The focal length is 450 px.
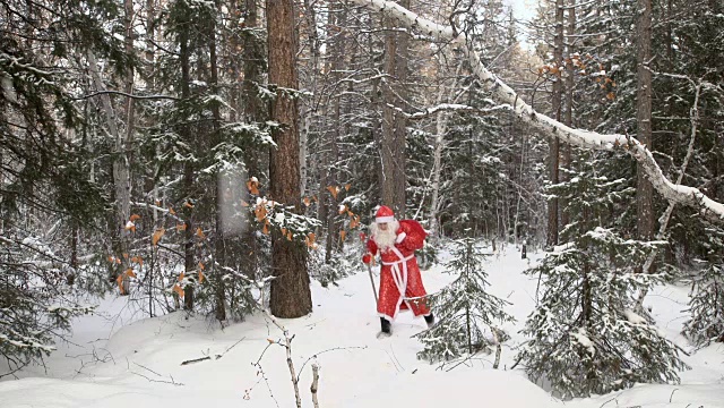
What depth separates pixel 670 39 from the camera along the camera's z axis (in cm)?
1198

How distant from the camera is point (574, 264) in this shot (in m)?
4.52

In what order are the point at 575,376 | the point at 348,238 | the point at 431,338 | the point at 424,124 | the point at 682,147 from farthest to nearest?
1. the point at 348,238
2. the point at 424,124
3. the point at 682,147
4. the point at 431,338
5. the point at 575,376

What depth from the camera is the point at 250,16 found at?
813 cm

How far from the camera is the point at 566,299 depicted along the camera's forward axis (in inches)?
182

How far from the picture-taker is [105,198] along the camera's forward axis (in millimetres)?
6141

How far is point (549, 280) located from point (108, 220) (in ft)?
18.5

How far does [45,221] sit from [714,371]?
1961 centimetres

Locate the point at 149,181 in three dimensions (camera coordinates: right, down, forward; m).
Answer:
(-8.05, -0.84, 17.25)

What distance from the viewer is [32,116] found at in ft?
17.8

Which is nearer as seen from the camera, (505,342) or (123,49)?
(505,342)

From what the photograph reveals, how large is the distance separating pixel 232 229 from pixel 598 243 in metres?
5.00

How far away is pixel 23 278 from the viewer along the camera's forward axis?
5.61m

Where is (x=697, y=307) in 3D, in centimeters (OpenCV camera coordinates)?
(467, 144, 634)

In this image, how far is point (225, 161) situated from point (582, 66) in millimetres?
4529

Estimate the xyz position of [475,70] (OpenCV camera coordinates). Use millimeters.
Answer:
(1059, -1238, 4234)

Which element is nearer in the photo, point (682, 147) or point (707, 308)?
point (707, 308)

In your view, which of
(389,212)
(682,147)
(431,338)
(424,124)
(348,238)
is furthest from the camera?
(348,238)

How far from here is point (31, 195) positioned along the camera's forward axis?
18.2 ft

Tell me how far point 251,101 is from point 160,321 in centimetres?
380

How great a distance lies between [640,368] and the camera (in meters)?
4.31

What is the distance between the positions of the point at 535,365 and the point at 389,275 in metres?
2.81

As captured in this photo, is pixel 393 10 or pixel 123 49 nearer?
pixel 393 10
